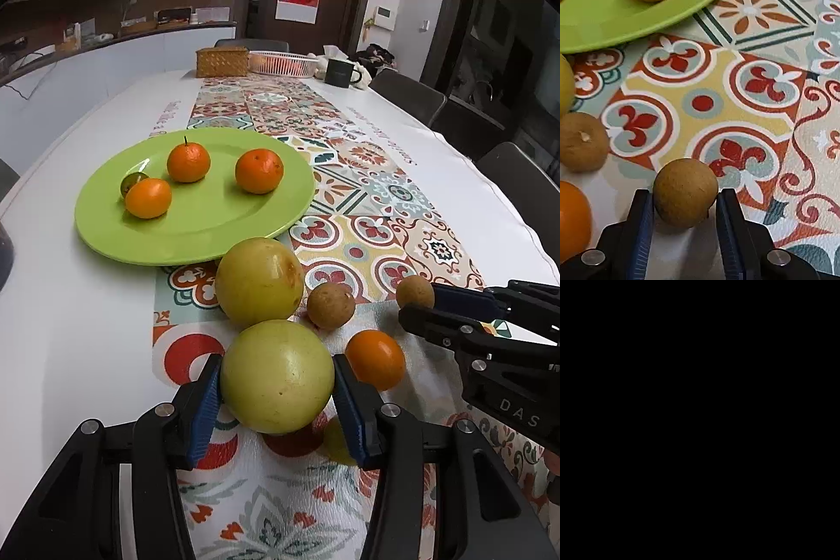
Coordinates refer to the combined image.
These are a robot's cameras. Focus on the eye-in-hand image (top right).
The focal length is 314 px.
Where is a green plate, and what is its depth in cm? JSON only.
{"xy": [579, 29], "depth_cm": 19.9}
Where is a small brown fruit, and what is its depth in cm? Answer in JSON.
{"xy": [685, 194], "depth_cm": 11.3}
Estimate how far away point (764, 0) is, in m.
0.23
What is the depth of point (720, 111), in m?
0.17
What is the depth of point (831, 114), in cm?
16.0
